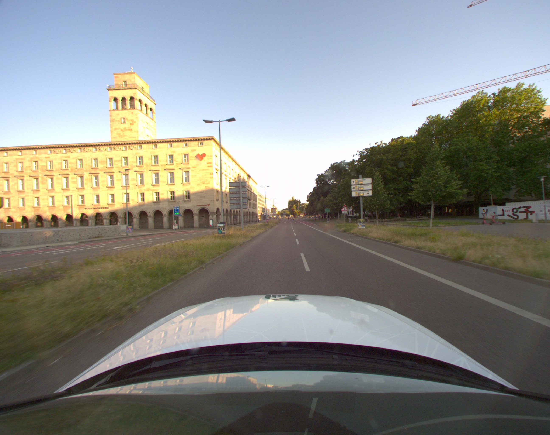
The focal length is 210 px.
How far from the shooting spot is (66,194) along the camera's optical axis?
156 ft

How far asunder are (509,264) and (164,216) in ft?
171

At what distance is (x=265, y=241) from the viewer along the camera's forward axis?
44.9 feet

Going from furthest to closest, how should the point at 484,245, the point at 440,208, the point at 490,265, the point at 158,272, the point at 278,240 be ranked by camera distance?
the point at 440,208, the point at 278,240, the point at 484,245, the point at 490,265, the point at 158,272

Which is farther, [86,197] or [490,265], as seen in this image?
[86,197]

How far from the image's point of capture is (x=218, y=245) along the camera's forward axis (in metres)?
8.96

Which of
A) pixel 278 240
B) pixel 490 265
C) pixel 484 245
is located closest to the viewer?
pixel 490 265

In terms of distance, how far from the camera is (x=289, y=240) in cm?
1409

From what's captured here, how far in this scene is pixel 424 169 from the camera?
15478 mm

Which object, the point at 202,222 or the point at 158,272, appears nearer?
the point at 158,272

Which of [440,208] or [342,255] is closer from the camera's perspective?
[342,255]

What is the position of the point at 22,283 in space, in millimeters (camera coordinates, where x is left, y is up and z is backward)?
(3789, -981, -3045)

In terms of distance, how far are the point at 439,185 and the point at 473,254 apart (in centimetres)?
1016

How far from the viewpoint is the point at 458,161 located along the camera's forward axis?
3933 cm

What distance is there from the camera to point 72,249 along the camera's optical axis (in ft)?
47.0

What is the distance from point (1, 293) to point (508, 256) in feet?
35.6

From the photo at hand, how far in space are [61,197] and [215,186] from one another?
35.7 m

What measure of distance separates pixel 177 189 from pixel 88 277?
1828 inches

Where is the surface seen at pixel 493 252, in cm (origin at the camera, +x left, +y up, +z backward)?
(-684, -112, -656)

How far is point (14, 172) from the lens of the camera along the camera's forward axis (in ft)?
158

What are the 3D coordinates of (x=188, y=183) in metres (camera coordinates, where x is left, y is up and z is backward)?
(20.31, 7.30, -46.27)

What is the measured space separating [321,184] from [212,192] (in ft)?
133

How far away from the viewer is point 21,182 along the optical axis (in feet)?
159
